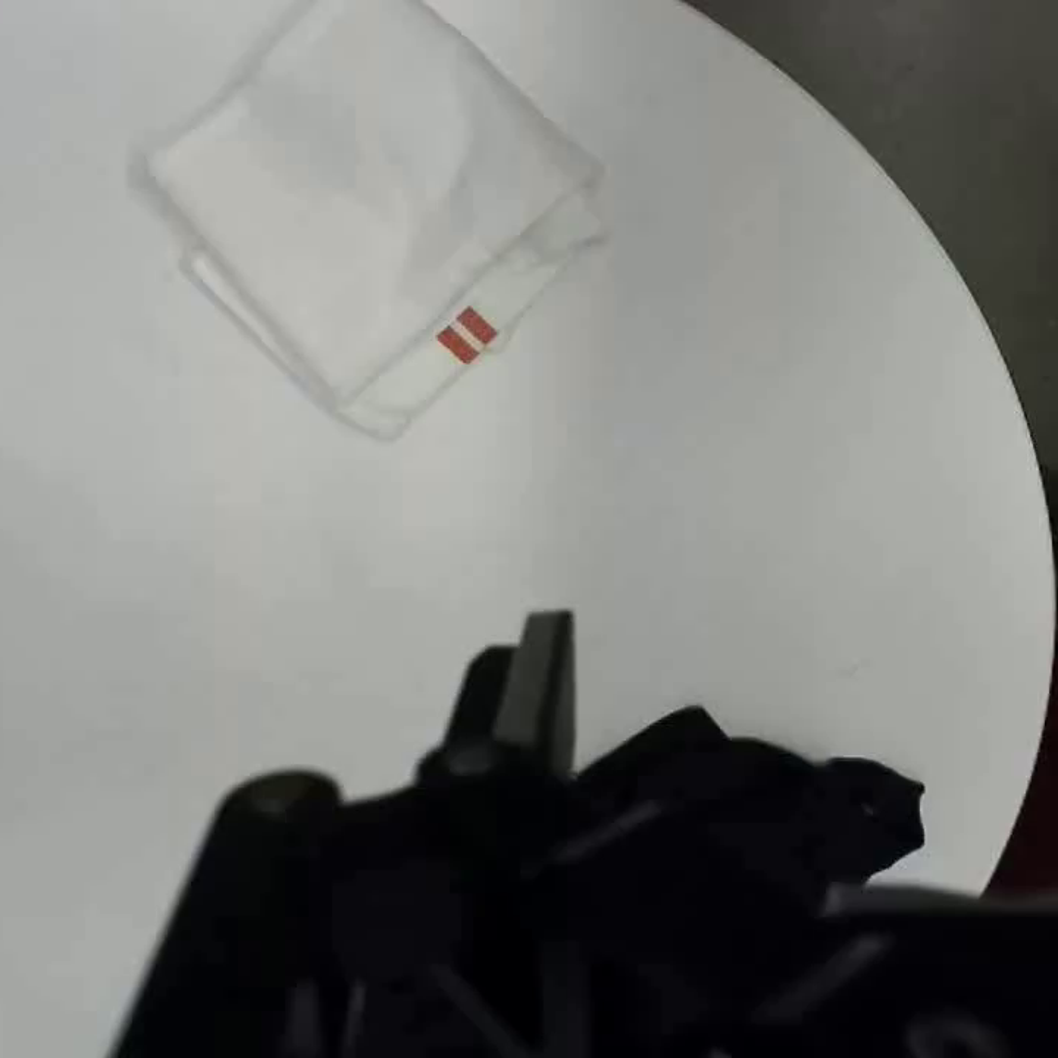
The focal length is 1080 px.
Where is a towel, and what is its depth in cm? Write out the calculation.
Position in the image: (369, 191)
Opposite edges: (244, 325), (499, 71)
Size in pixels = √((499 - 244)² + (325 - 71)²) = 360 px
Real size ≈ 18.3 cm
Depth = focal length · real size / size in pixels = 1080 · 18.3 / 360 = 54.9 cm
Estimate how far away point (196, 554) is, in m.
0.597
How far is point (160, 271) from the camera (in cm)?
54.3
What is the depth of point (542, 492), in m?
0.600
